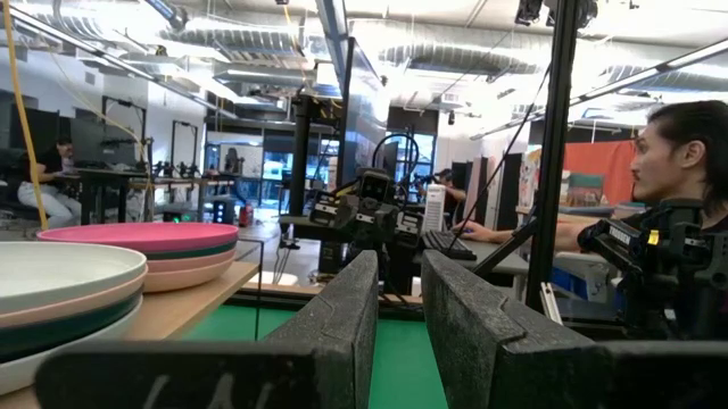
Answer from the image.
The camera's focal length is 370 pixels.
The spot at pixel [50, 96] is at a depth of 4.6 m.
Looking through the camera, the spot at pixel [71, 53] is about 4.6 m away.
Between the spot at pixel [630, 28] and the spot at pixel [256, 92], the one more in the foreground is the spot at pixel [630, 28].
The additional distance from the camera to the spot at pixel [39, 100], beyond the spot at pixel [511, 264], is 3.5 m.
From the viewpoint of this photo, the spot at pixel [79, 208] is 3.6 m away.
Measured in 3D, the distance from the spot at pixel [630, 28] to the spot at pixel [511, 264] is 3.9 m.
